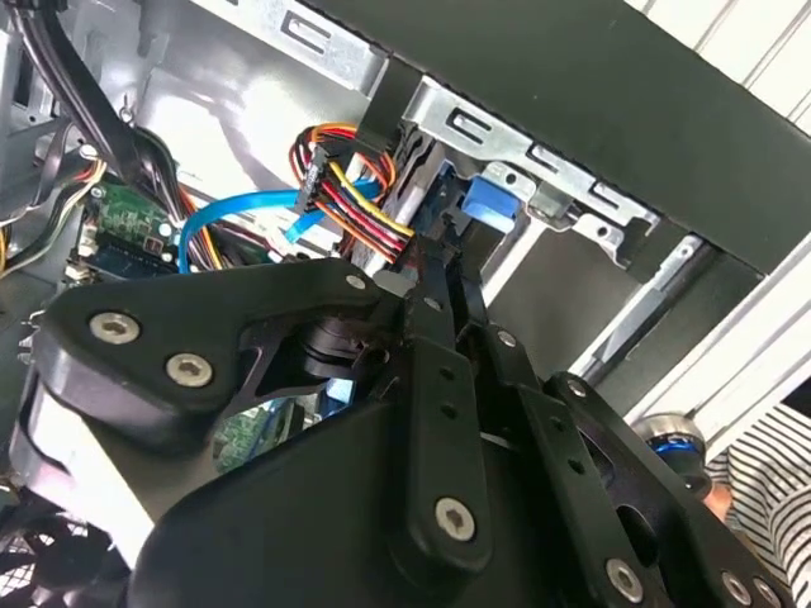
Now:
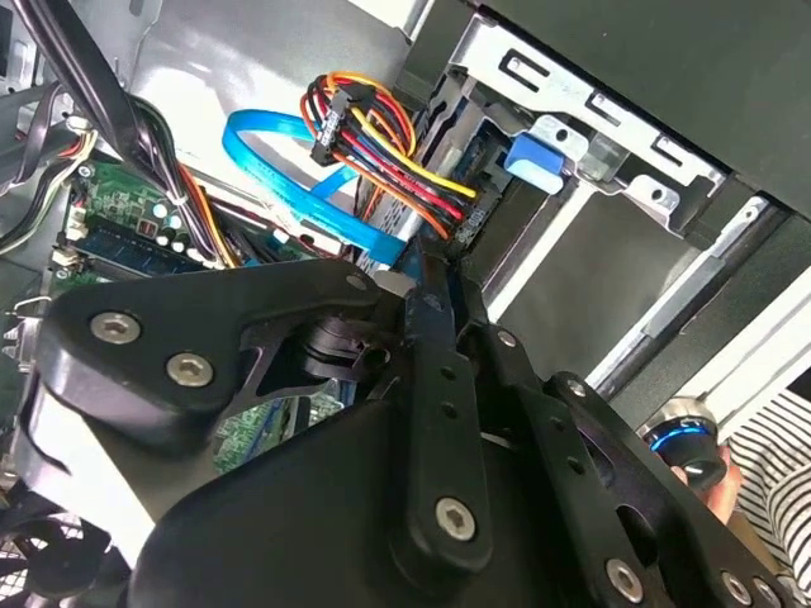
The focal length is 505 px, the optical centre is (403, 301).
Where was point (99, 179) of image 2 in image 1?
[110, 199]
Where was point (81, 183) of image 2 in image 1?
[93, 203]
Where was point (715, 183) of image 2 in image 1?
[651, 223]
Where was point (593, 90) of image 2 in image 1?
[532, 143]
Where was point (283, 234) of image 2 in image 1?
[277, 256]
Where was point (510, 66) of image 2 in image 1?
[455, 122]
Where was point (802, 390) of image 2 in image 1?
[799, 404]
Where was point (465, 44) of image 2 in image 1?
[416, 104]
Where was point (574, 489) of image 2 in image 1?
on the gripper
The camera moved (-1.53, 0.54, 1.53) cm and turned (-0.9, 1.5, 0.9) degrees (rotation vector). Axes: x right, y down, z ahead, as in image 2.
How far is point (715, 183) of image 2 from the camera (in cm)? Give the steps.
Match in image 1: (651, 223)
Lens distortion: small
Without the rotation = (651, 223) rotated by (0.9, -1.5, -0.9) degrees = (634, 212)
Disparity in x = 634 - 715 = -81 px
Pixels from centre = 634 - 403 = 231 px
Depth = (focal length × move right - pixels from centre × move ahead) / disparity = (505 × (-1.53) - 231 × 1.53) / (-81) = (-772.65 - 353.43) / (-81) = -1126.08 / (-81) = 13.9 cm
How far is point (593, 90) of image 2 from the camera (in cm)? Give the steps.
Match in image 1: (532, 143)
Lens distortion: small
Without the rotation = (532, 143) rotated by (0.9, -1.5, -0.9) degrees = (516, 133)
Disparity in x = 516 - 593 = -77 px
Pixels from centre = 516 - 403 = 113 px
Depth = (focal length × move right - pixels from centre × move ahead) / disparity = (505 × (-1.53) - 113 × 1.53) / (-77) = (-772.65 - 172.89) / (-77) = -945.54 / (-77) = 12.3 cm
